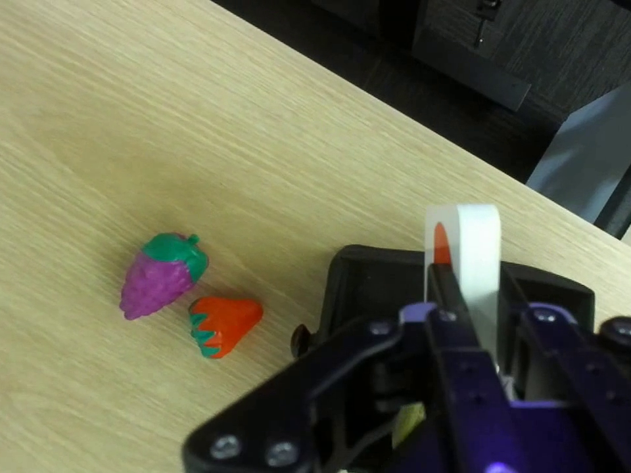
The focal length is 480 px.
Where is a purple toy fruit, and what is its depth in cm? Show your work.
Position in the image: (160, 276)
Edges: (120, 304), (197, 243)
Size in pixels = √((197 − 120)² + (304 − 243)²) = 98 px
Physical size ≈ 6.9 cm
Distance from the camera = focal length × physical size / size in pixels = 480 × 6.9 / 98 = 33.8 cm
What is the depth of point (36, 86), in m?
0.36
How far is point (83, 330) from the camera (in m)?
0.37
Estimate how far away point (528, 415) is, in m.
0.09
